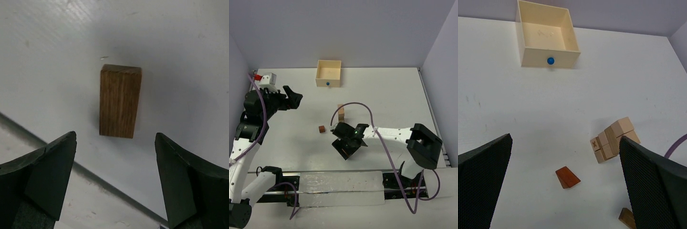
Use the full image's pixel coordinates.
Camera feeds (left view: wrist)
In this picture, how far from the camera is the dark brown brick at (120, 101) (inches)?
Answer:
5.7 inches.
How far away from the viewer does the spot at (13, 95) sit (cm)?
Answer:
16.8 centimeters.
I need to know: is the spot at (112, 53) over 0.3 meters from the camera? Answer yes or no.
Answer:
No.
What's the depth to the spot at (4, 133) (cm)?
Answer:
19.0 centimeters.
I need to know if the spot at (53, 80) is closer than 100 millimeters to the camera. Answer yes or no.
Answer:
No.
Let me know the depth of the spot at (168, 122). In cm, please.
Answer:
16.5 centimeters.
